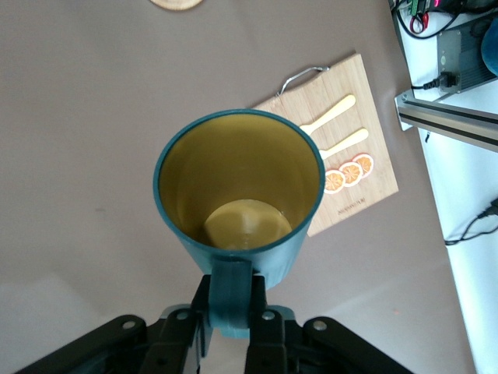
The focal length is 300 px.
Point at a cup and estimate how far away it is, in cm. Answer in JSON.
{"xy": [239, 177], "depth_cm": 18.6}
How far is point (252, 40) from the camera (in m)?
0.538
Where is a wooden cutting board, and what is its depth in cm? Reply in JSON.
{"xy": [301, 104], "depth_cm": 58.3}
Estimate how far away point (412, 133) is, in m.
0.667
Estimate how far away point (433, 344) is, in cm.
100.2
